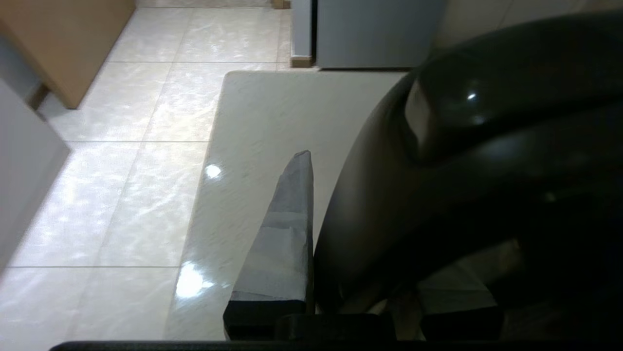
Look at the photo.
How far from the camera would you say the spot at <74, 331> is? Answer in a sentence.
The spot at <74, 331> sits about 1.04 m away.
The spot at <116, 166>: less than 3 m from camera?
yep
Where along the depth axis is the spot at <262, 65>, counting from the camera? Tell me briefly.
Estimated at 1.83 m.
